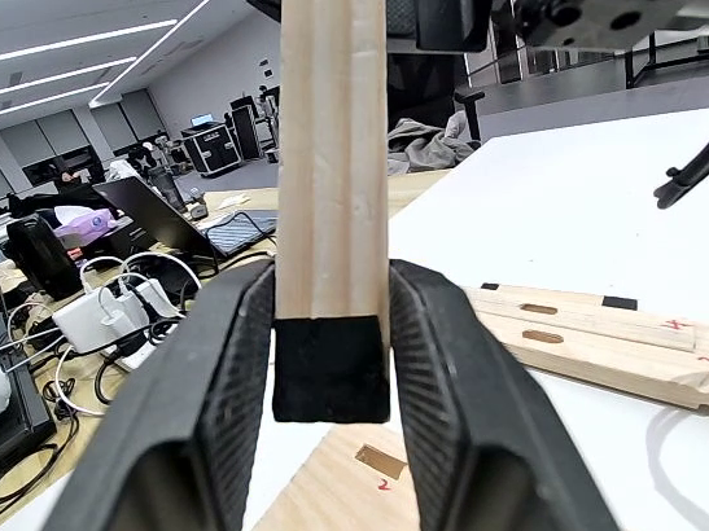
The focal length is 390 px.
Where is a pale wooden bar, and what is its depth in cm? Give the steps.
Pixel: (332, 132)
Edges: (280, 180), (386, 180)
Size in pixels = 386 − 280 = 106 px
Physical size ≈ 2.7 cm
Distance from the camera = focal length × physical size / size in pixels = 390 × 2.7 / 106 = 9.9 cm
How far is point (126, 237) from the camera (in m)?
1.108
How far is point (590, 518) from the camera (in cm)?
4.3
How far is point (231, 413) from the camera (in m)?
0.062
